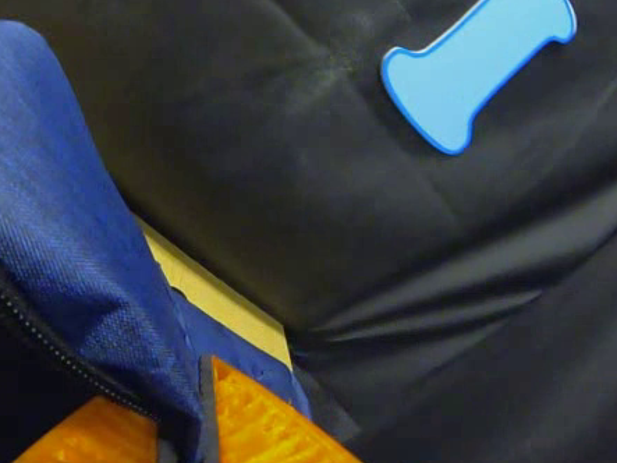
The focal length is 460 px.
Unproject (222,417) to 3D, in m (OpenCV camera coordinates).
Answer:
(-0.019, 0.056, 0.107)

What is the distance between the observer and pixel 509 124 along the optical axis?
19.36 inches

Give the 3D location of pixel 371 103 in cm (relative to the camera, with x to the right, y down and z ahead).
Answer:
(6.9, -14.6, 44.3)

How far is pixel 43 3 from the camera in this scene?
0.316 m

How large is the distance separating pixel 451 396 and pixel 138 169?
2.159 feet

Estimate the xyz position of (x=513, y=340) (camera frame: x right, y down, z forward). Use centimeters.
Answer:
(36.6, 22.2, 70.6)

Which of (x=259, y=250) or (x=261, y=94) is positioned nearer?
(x=261, y=94)

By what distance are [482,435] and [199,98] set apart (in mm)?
730

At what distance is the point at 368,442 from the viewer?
0.735 metres

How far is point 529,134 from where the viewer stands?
1.665ft

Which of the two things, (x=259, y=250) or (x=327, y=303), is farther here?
(x=327, y=303)

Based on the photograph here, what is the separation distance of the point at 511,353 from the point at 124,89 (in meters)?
0.740

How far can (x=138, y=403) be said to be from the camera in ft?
0.330

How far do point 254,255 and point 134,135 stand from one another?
0.212 metres

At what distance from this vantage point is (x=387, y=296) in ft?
1.973

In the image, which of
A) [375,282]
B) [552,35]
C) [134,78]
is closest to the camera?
[134,78]

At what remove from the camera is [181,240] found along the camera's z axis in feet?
1.641

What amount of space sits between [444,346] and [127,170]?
0.582m

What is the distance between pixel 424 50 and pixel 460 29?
0.052 meters

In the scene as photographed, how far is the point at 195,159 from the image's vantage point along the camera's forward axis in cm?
44.4

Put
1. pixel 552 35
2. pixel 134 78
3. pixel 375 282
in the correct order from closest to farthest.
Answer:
pixel 134 78, pixel 552 35, pixel 375 282

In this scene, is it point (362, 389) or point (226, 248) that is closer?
point (226, 248)

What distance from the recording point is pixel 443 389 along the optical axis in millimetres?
726
